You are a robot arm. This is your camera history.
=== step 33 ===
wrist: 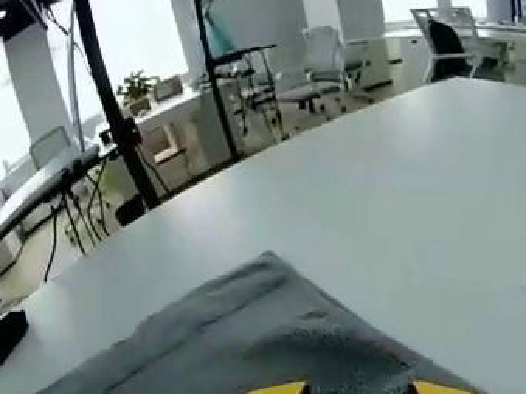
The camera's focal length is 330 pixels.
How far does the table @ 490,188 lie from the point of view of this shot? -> 27.1 cm
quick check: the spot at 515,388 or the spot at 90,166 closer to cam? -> The spot at 515,388
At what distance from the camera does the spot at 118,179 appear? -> 257.9 cm
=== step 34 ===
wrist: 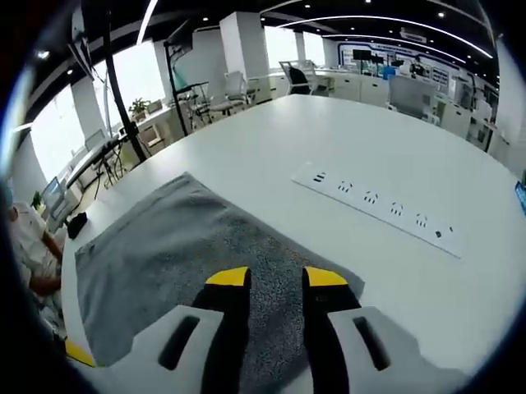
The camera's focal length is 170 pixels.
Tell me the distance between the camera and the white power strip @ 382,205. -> 20.0 cm
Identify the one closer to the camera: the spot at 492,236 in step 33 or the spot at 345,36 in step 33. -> The spot at 492,236 in step 33
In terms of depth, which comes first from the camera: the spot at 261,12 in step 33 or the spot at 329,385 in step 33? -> The spot at 329,385 in step 33
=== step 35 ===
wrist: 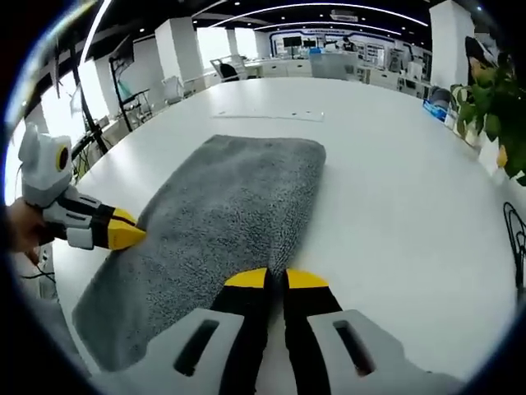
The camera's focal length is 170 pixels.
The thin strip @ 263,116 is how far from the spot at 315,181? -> 24.8 cm
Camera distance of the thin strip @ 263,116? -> 35.2 cm
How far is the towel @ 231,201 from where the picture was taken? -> 15.7 cm
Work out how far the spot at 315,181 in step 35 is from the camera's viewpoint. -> 16.8 cm
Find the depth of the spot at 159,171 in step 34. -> 36.2 cm
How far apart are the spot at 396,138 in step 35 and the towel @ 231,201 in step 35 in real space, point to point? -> 30.5 cm
